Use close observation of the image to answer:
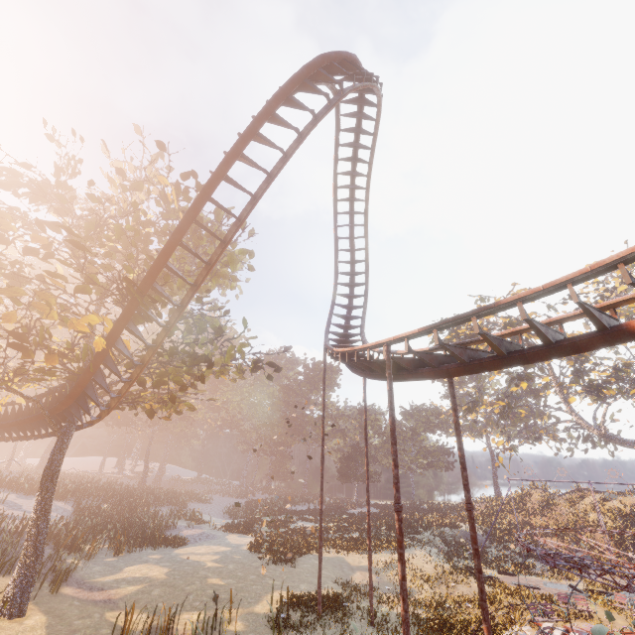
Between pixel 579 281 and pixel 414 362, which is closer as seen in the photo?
pixel 579 281

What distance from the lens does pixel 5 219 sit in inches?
404

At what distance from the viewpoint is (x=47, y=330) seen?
10.2 metres

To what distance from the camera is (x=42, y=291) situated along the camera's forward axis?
409 inches

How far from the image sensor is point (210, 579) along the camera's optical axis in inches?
653

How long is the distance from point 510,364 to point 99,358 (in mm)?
12913

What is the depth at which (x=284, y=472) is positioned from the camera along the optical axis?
65.8 m

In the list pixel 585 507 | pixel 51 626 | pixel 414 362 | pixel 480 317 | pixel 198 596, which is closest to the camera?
pixel 480 317

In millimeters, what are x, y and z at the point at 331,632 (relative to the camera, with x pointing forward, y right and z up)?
(11719, 531, -11627)

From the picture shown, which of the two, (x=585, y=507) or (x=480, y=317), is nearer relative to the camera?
(x=480, y=317)

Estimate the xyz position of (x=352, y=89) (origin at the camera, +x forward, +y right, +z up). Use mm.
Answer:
(11859, 1316, 8505)

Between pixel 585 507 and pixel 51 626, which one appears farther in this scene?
pixel 585 507

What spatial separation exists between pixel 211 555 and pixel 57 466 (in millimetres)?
12893

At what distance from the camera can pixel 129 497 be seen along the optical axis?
37.6 metres

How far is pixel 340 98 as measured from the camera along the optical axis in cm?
1150

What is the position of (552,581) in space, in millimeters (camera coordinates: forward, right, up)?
(21516, 15901, -17918)

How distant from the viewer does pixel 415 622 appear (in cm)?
1241

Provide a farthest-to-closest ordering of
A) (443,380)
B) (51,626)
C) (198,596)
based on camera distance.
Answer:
(443,380), (198,596), (51,626)

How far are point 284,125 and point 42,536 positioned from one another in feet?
58.3

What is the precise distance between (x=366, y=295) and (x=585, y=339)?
49.2 feet

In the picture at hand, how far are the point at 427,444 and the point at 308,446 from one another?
27.0m

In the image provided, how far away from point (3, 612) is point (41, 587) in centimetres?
299

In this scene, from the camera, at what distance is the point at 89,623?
11.6m
